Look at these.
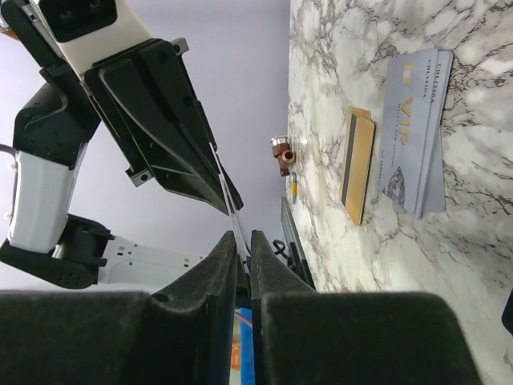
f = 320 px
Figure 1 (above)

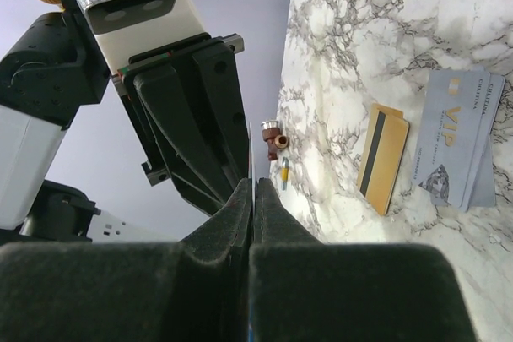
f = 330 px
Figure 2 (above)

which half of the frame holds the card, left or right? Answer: Right.
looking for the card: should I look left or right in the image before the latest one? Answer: Right.
